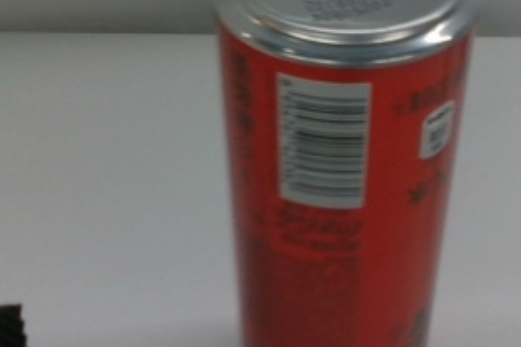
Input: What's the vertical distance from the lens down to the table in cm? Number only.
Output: 22.3
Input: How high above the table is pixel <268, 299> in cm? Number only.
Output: 6.7
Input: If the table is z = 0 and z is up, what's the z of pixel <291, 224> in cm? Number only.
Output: 9.7
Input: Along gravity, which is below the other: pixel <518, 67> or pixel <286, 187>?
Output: pixel <518, 67>
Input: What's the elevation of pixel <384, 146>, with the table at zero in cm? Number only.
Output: 12.0
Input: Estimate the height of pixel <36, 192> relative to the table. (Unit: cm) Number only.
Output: 0.0
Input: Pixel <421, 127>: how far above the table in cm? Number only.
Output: 12.2
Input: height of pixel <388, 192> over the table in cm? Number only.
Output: 10.8
